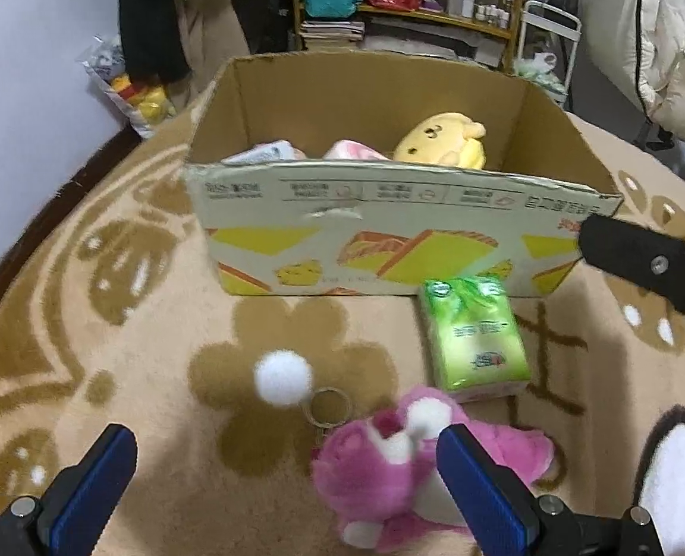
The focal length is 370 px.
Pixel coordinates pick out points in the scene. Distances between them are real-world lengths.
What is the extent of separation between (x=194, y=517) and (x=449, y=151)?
0.269 meters

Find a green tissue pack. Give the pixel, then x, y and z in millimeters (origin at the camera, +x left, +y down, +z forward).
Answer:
(473, 335), at (-75, 30, 197)

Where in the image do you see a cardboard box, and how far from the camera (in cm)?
(387,245), 19.9 cm

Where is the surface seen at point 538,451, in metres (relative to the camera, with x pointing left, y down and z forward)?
(-0.099, 0.079, 0.145)

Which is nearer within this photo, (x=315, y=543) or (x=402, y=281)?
(x=315, y=543)

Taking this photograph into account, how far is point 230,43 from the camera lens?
94.0 cm

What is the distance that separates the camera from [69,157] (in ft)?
2.929

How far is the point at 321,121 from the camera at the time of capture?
283 millimetres

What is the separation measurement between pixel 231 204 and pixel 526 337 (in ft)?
0.683

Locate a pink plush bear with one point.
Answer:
[387, 470]

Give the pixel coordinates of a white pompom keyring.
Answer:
(283, 376)

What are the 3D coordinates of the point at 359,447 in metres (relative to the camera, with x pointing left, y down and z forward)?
(-0.008, 0.067, 0.135)

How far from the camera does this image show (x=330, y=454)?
140mm

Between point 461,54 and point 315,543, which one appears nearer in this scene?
point 315,543

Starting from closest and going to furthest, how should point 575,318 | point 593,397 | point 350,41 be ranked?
point 593,397 < point 575,318 < point 350,41

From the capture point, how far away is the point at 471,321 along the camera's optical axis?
0.666 feet

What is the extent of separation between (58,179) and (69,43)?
0.455 m

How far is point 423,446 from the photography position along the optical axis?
13.5 centimetres

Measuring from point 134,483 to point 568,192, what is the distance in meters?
0.280

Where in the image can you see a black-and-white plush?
(678, 488)

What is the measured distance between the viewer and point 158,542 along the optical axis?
13.3 centimetres

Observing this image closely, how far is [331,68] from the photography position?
24.5 cm
